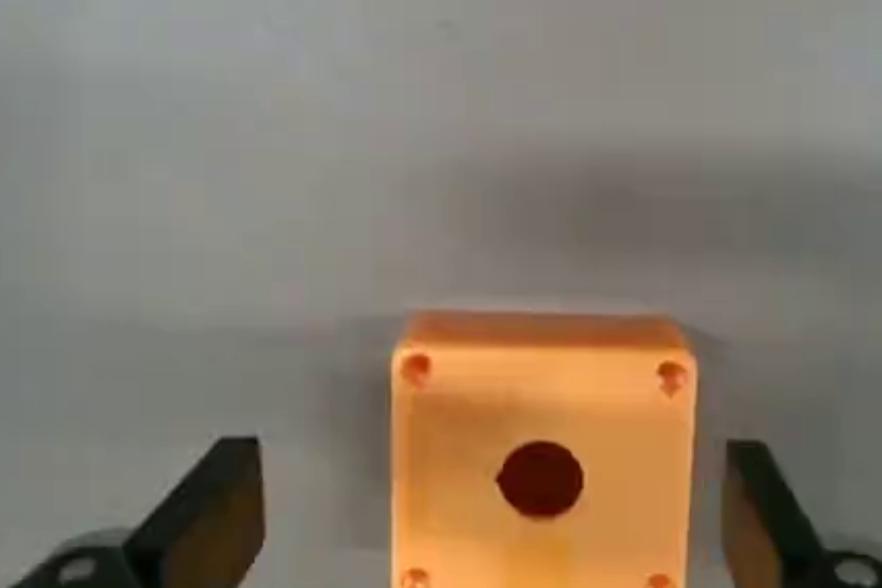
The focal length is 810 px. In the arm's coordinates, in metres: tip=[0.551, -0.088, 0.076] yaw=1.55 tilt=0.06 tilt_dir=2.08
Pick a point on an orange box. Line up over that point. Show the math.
Orange box: pixel (543, 425)
Where the gripper would land: (501, 376)
Error right in the picture ≈ 0.010 m
Error up in the picture ≈ -0.013 m
Picture right, in the arm's axes = (cos(yaw), sin(yaw)) = (cos(1.55), sin(1.55)) = (0.021, 1.000)
Picture up, in the arm's axes = (-sin(yaw), cos(yaw)) = (-1.000, 0.021)
Move = error right * picture right + error up * picture up = 0.010 * (0.021, 1.000) + (-0.013) * (-1.000, 0.021) = (0.013, 0.010) m
New position = tip + move = (0.551, -0.088) + (0.013, 0.010) = (0.564, -0.078) m
Distance to move = sqrt(0.013^2 + 0.010^2) = 0.016 m
Lined up before the move (within 0.02 m)? 0.016 < 0.02, so yes
